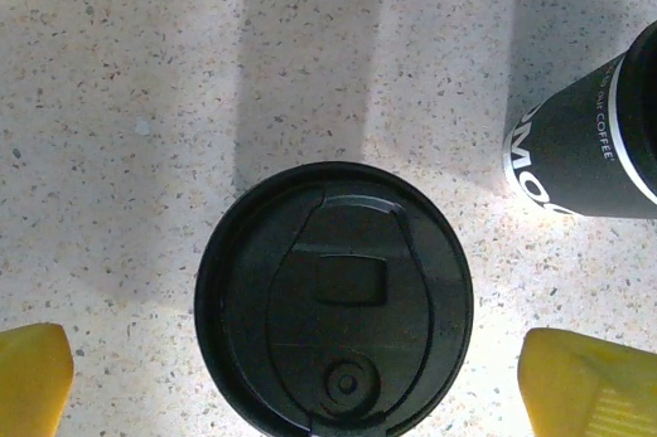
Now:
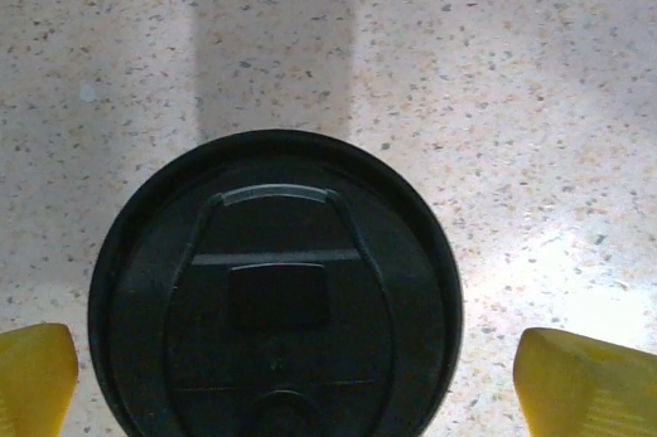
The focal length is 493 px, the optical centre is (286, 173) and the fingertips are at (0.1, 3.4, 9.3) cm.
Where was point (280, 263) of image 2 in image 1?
[355, 255]
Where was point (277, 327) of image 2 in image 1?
[352, 300]
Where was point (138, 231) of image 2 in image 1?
[255, 221]
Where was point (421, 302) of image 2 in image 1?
[452, 292]
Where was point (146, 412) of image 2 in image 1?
[251, 359]
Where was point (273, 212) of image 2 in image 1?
[353, 217]
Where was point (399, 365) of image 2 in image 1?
[435, 337]
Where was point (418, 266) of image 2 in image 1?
[450, 265]
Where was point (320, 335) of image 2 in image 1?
[379, 311]
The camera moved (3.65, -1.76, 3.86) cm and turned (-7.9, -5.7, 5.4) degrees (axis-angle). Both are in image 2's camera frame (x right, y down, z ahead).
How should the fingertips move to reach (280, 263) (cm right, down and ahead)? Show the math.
Same point in image 1: (355, 255)
Lens distortion: small
With the camera's turn undone = (355, 255) rotated by (7.9, 5.7, -5.4) degrees = (409, 178)
Parallax in x = 409 - 280 = 129 px
Pixels from centre = 409 - 286 = 123 px
Depth = (focal length * move right - pixels from centre * move ahead) / parallax = (493 * 3.65 - 123 * 3.86) / 129 = (1799.45 - 474.78) / 129 = 1324.67 / 129 = 10.3 cm
Right of the camera = (x - centre x) * depth / focal length = (280 - 286) * 10.3 / 493 = -0.1 cm
Down from the camera = (y - centre y) * depth / focal length = (263 - 173) * 10.3 / 493 = 1.9 cm
Offset = (right, down, depth) - fingertips = (-0.1, 1.9, 10.3) - (0.1, 3.4, 9.3) = (-0.2, -1.5, 1.0) cm
Would closing now pinch that exact spot? maybe
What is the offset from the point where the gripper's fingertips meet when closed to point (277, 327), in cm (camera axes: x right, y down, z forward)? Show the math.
Same point in image 1: (352, 300)
Lens distortion: small
With the camera's turn undone = (352, 300) rotated by (7.9, 5.7, -5.4) degrees = (409, 222)
Parallax in x = 409 - 277 = 132 px
Pixels from centre = 409 - 286 = 123 px
Depth = (focal length * move right - pixels from centre * move ahead) / parallax = (493 * 3.65 - 123 * 3.86) / 132 = (1799.45 - 474.78) / 132 = 1324.67 / 132 = 10.0 cm
Right of the camera = (x - centre x) * depth / focal length = (277 - 286) * 10.0 / 493 = -0.2 cm
Down from the camera = (y - centre y) * depth / focal length = (327 - 173) * 10.0 / 493 = 3.1 cm
Offset = (right, down, depth) - fingertips = (-0.2, 3.1, 10.0) - (0.1, 3.4, 9.3) = (-0.3, -0.3, 0.7) cm
Would closing now pinch that exact spot? maybe
